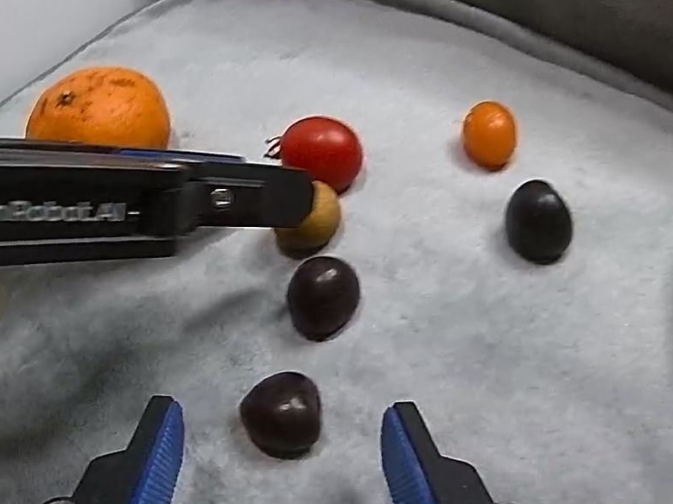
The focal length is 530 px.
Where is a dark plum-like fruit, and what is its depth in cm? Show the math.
Location: (280, 412)
Endpoints: (266, 378), (303, 453)
Size in pixels = sqrt((303 - 266)^2 + (453 - 378)^2) = 84 px
Real size ≈ 2.3 cm
Depth = focal length * real size / size in pixels = 530 * 2.3 / 84 = 14.5 cm
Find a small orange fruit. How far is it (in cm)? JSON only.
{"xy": [486, 132], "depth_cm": 19.9}
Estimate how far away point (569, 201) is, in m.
0.18
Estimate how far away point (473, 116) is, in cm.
20.4
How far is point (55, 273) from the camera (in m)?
0.21
